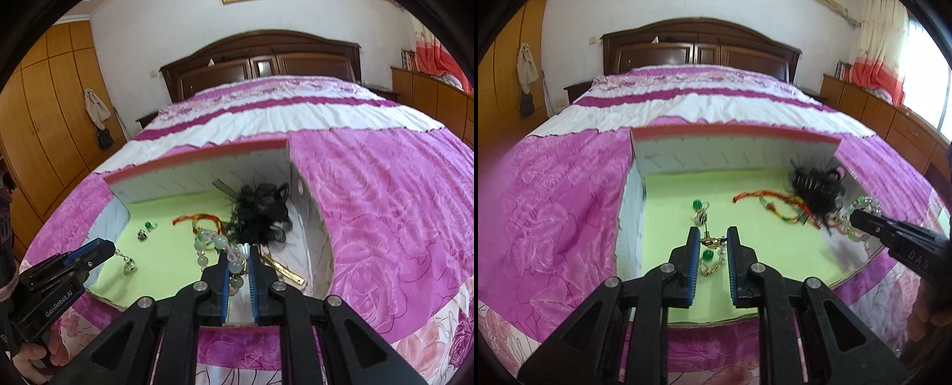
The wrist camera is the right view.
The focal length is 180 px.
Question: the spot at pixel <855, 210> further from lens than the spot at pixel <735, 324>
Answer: Yes.

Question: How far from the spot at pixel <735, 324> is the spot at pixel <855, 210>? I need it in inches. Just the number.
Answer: 5.9

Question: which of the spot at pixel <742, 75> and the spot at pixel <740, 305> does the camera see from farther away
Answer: spot at pixel <742, 75>

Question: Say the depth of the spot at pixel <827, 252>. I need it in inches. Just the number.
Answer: 6.5

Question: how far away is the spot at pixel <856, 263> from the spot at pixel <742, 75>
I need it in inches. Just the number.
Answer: 54.1

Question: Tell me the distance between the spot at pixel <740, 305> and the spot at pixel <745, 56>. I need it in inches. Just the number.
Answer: 74.6

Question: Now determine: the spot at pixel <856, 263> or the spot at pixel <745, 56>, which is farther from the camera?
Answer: spot at pixel <745, 56>

